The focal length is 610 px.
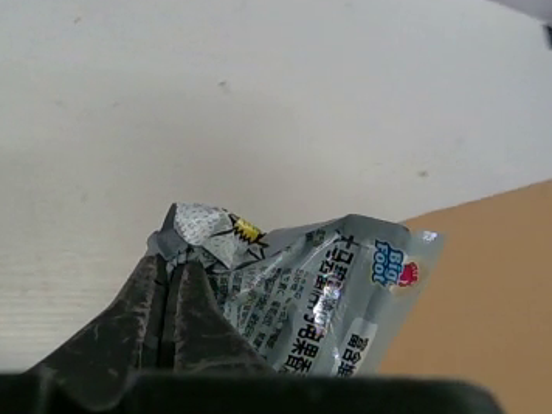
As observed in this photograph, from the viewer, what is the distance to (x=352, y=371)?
6.39 inches

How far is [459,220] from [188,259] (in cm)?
20.9

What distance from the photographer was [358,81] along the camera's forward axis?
51.4 centimetres

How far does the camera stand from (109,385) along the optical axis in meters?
0.073

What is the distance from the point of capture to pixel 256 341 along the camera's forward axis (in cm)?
15.8

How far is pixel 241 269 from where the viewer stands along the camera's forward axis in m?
0.157

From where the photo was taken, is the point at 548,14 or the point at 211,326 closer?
the point at 211,326

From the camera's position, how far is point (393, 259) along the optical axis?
0.161 meters

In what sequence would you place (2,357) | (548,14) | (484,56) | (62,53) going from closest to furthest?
(2,357)
(62,53)
(484,56)
(548,14)

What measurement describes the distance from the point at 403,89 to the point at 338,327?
41.8 centimetres

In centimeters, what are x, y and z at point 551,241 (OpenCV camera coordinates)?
(11.1, 1.4, 26.3)

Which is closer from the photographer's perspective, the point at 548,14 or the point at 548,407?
the point at 548,407

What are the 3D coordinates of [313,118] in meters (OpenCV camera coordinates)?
(0.028, -0.067, 0.470)

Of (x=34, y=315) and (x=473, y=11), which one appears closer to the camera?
(x=34, y=315)

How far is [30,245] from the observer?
0.314m

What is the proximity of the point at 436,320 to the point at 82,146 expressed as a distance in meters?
0.213

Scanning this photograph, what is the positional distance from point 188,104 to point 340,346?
272 mm

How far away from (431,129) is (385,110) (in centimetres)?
5.8

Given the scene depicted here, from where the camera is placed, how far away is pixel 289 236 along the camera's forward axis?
0.524 ft

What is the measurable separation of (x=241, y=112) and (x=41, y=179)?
0.155 metres

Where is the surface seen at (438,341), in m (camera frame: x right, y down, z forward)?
(0.071, 0.060, 0.280)

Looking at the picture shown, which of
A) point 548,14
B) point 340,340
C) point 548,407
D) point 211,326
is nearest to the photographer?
point 211,326

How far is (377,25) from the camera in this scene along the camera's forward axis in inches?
21.53
